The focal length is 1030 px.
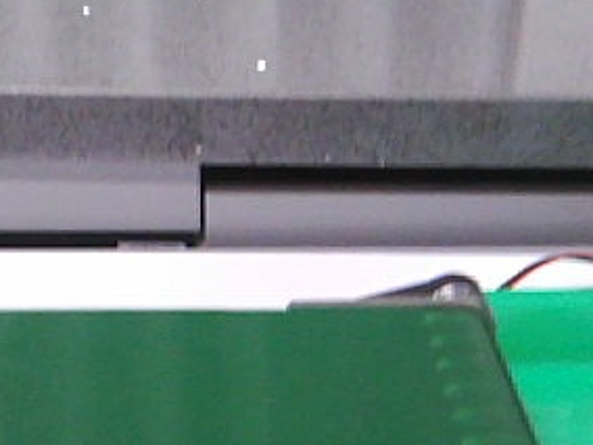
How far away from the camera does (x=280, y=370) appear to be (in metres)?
0.356

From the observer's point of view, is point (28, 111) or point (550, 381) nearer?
point (550, 381)

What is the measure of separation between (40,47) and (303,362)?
323 millimetres

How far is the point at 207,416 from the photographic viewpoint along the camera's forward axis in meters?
0.331

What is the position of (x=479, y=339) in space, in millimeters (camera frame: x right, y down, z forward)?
(67, 43, 378)

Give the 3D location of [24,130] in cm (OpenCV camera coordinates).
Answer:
(-14.3, -4.8, 54.2)

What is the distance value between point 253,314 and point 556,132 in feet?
0.805

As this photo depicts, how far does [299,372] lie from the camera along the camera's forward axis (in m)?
0.355

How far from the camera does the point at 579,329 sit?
0.483 metres

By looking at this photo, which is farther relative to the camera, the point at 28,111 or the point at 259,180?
the point at 259,180

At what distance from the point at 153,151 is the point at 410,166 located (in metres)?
0.139

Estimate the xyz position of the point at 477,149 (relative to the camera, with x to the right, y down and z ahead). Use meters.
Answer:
(0.098, -0.039, 0.561)

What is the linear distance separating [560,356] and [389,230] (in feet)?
0.487

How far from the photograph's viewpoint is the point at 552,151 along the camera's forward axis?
0.563 meters

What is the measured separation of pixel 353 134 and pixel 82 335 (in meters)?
0.228

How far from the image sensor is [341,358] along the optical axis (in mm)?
364

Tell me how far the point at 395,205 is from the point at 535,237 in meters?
0.086

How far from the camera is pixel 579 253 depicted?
1.838ft

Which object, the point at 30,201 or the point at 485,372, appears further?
the point at 30,201

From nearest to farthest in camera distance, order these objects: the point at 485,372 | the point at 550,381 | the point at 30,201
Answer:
1. the point at 485,372
2. the point at 550,381
3. the point at 30,201

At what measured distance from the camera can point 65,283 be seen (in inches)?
21.73

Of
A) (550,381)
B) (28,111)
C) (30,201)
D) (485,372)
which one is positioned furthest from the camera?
(30,201)

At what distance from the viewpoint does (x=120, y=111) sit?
21.31 inches
